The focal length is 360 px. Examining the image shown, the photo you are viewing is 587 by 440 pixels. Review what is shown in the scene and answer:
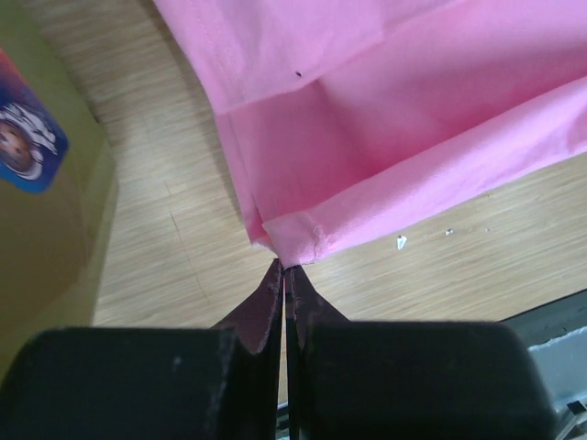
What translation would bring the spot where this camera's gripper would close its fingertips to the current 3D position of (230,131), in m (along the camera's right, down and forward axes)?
(-0.034, -0.072, 0.063)

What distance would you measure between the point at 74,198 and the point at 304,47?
128 millimetres

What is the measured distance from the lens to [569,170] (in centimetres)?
31.7

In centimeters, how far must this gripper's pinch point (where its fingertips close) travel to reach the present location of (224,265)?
14.5

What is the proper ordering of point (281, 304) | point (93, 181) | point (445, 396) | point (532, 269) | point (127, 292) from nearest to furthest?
point (445, 396) < point (281, 304) < point (93, 181) < point (127, 292) < point (532, 269)

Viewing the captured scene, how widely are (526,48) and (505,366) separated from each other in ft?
0.83

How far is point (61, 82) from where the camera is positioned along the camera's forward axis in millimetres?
149

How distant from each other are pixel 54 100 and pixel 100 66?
53mm

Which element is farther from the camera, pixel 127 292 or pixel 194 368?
pixel 127 292

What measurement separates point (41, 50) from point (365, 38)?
0.15m

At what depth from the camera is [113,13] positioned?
16.5 cm

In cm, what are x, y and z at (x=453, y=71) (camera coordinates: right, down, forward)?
(9.7, -9.1, 21.7)

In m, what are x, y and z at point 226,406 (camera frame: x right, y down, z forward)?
(-0.006, 0.017, 0.034)

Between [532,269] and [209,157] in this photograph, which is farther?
[532,269]

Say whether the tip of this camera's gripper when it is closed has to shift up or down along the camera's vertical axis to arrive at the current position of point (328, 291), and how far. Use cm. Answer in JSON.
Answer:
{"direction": "down", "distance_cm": 4.6}

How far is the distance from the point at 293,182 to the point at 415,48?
10.6 centimetres

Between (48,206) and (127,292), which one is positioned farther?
(127,292)

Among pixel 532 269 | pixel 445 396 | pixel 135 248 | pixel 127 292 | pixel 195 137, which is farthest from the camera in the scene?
pixel 532 269

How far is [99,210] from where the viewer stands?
14.7 centimetres

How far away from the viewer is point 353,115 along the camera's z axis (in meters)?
0.22

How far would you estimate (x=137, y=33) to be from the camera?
17.3 centimetres

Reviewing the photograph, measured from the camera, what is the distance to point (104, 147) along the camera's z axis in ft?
0.57

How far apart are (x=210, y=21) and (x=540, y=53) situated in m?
0.20

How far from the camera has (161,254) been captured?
0.26 m

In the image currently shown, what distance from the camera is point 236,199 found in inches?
9.74

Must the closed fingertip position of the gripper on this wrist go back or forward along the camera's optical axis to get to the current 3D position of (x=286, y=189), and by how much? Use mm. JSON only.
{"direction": "forward", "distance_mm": 78}

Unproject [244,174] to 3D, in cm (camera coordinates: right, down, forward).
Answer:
(-3.2, -3.0, 22.8)
